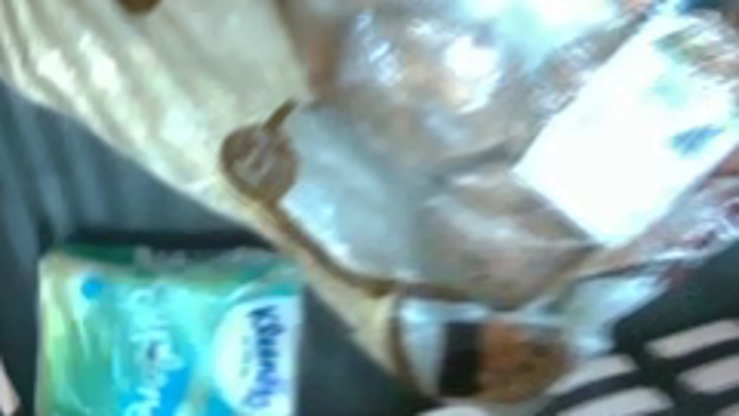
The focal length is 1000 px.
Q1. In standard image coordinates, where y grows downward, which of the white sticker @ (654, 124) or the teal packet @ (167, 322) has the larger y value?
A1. The teal packet

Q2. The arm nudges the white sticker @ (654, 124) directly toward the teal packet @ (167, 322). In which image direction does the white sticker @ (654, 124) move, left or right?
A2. Left

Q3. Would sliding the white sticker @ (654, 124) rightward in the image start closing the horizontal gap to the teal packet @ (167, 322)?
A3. No

